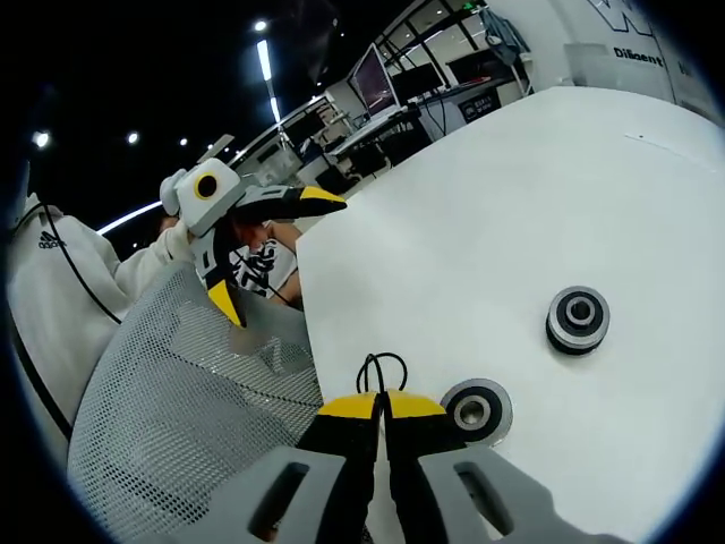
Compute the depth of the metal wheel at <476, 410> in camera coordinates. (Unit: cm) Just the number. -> 10.2
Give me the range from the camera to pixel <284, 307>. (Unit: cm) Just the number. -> 30.0
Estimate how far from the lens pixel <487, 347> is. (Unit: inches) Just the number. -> 5.6
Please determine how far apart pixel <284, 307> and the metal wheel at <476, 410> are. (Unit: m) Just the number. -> 0.263
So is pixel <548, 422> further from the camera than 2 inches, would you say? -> Yes
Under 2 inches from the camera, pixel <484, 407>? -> No
